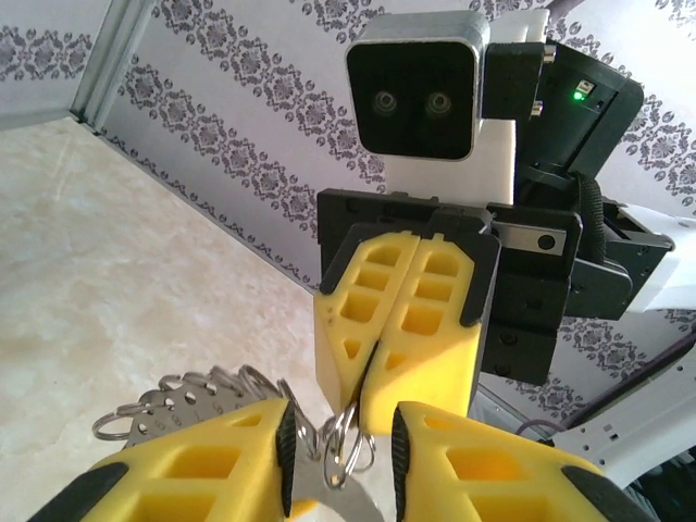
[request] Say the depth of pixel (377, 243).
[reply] 146mm
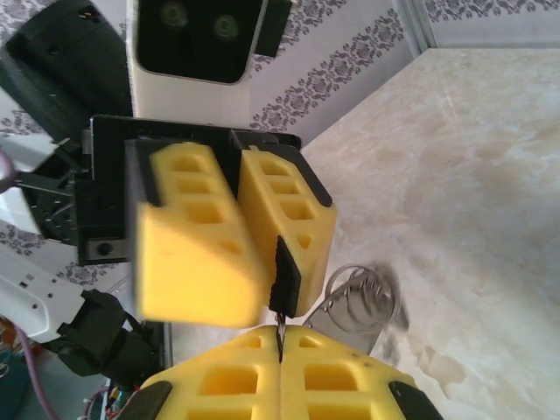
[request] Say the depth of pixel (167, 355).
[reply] 497mm
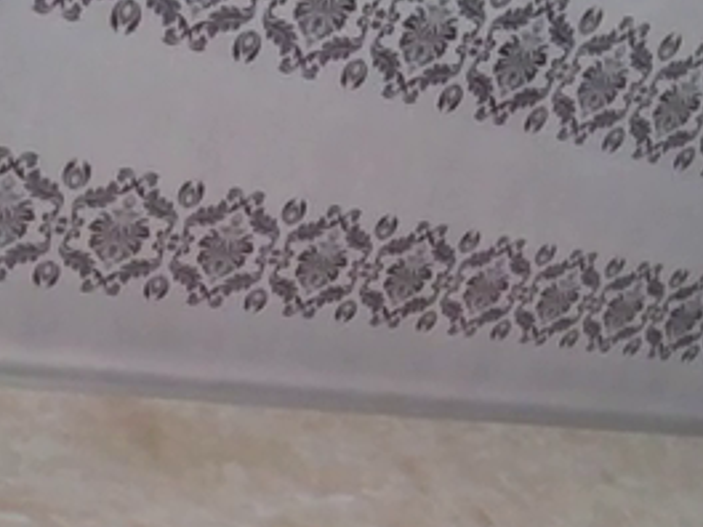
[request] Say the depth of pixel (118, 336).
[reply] 549mm
